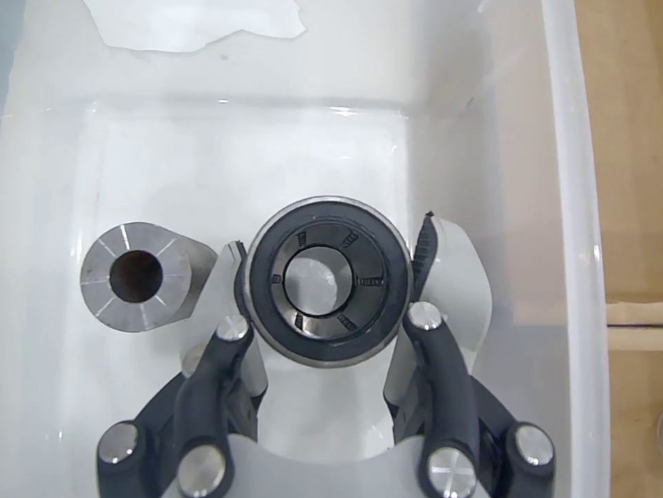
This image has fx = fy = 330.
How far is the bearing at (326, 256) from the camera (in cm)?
9.5
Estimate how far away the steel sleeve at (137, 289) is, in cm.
10.9
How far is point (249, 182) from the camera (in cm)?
17.0
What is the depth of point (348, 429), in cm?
16.2
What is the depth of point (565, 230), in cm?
8.1
